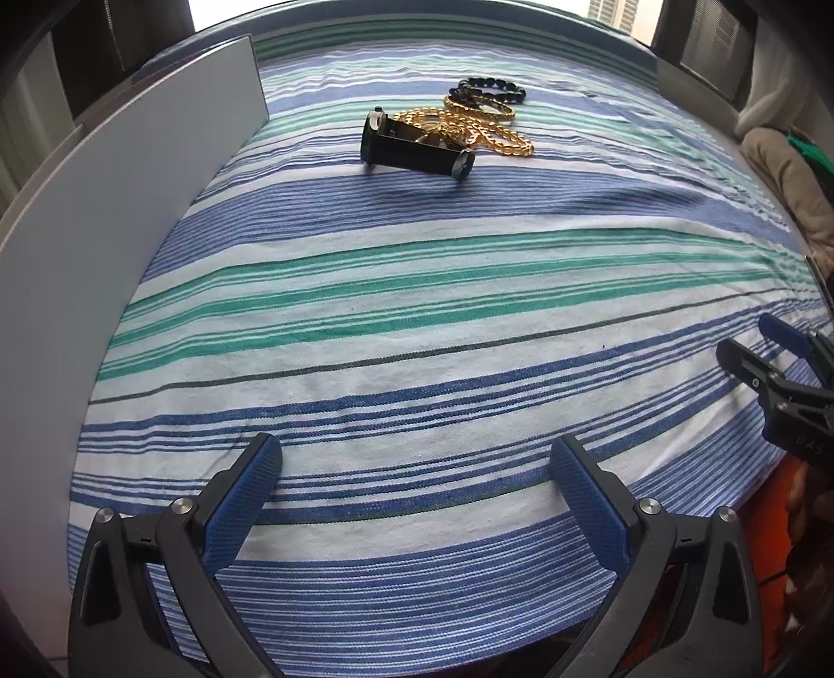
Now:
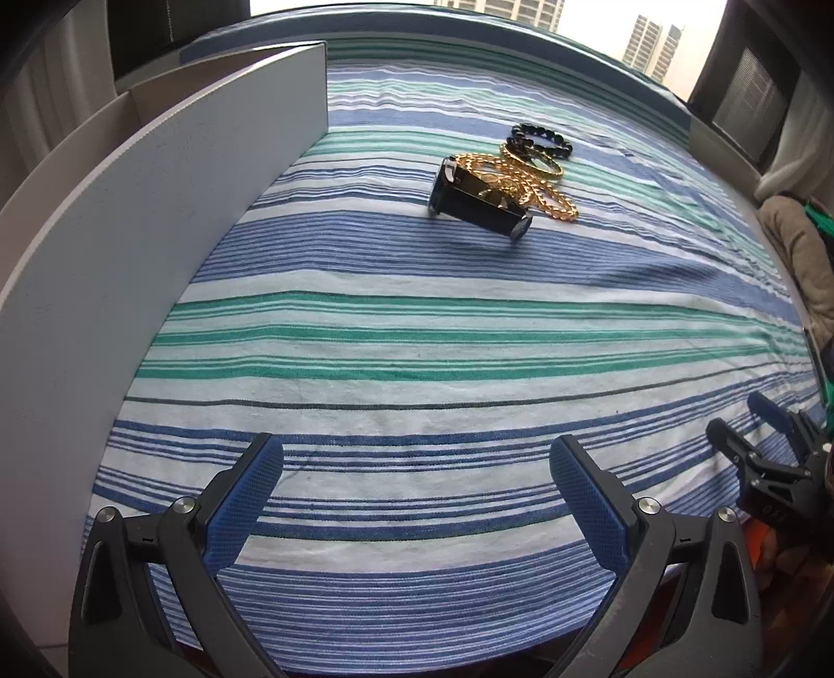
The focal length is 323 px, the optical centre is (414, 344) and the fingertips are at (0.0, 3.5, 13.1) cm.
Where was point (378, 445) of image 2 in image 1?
[310, 412]
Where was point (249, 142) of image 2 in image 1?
[183, 139]
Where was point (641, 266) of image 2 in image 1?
[613, 191]
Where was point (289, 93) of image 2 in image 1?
[218, 88]
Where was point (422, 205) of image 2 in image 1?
[359, 164]
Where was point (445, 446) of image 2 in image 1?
[386, 406]
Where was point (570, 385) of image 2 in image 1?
[539, 321]
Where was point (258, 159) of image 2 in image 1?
[195, 150]
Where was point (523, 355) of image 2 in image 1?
[476, 294]
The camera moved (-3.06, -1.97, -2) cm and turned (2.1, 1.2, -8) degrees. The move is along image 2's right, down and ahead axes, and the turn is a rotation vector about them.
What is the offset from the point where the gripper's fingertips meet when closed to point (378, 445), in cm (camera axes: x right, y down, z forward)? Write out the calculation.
In image 1: (310, 412)
Lens distortion: small
Corrected for the turn = (310, 412) rotated by (-2.1, -1.2, 8) degrees = (292, 409)
Parallax in x = 292 - 378 = -86 px
Pixels from centre = 292 - 414 = -122 px
Depth = (focal length · move right - pixels from centre · move ahead) / parallax = (323 · (-3.06) - (-122) · (-2)) / (-86) = (-988.38 - 244) / (-86) = -1232.38 / (-86) = 14.3 cm
Right of the camera ≈ -1.7 cm
Down from the camera ≈ 4.6 cm
From the fingertips = (right, down, depth) - fingertips = (-1.7, 4.6, 14.3) - (0.0, 3.5, 13.1) = (-1.7, 1.1, 1.2) cm
Between the fingers? maybe
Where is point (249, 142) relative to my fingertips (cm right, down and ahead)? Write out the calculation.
In image 1: (183, 139)
Lens distortion: too large to triangulate
Depth by eye ≈ 16.8 cm
Right of the camera ≈ -11.3 cm
Down from the camera ≈ -13.9 cm
From the fingertips = (right, down, depth) - fingertips = (-11.3, -13.9, 16.8) - (0.0, 3.5, 13.1) = (-11.3, -17.4, 3.7) cm
Between the fingers? no
